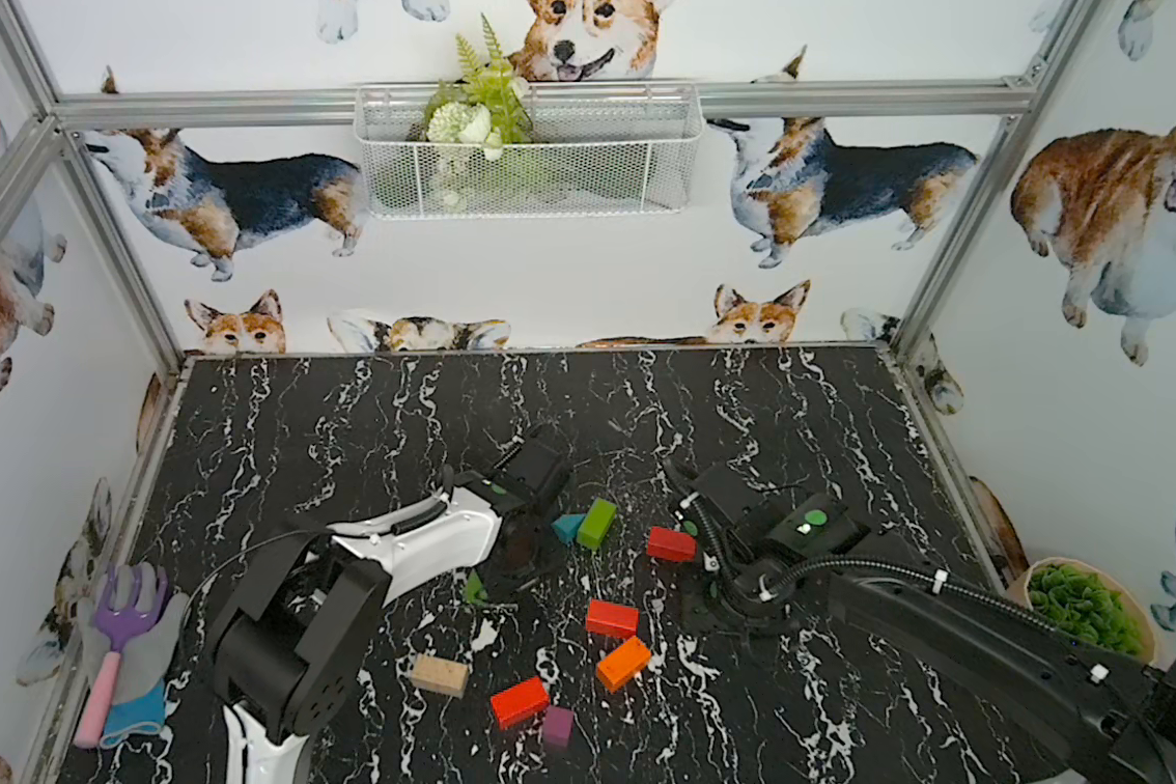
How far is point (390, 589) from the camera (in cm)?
53.5
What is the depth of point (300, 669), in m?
0.515
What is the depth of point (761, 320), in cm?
126.1
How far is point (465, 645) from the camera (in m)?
0.930
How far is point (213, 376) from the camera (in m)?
1.229
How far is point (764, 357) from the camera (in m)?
1.241
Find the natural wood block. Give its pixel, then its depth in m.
(444, 676), 0.877 m
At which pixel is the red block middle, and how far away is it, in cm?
(606, 619), 92.3 cm
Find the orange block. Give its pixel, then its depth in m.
(625, 664), 0.888 m
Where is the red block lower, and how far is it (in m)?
(514, 705), 0.856 m
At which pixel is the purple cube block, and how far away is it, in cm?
(560, 722), 86.2 cm
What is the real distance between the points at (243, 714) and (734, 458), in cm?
77.6
